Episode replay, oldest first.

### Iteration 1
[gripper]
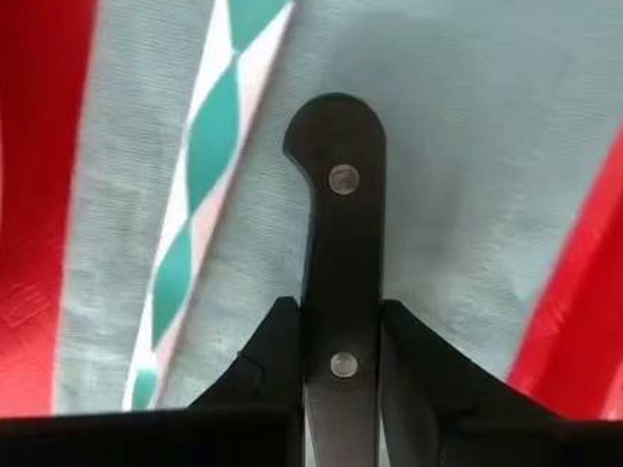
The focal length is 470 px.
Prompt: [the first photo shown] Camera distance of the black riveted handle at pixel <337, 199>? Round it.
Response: 0.10 m

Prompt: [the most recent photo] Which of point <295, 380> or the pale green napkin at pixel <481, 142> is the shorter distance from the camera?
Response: point <295, 380>


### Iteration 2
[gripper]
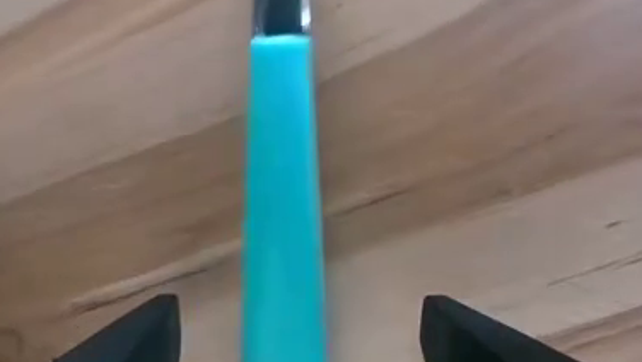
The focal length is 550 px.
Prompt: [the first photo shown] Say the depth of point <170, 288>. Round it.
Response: 0.12 m

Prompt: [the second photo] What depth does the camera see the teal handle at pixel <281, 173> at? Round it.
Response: 0.10 m

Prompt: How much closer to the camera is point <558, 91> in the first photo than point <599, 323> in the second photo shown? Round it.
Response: 0.02 m

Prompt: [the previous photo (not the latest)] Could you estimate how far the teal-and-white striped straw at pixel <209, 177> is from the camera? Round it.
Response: 0.11 m

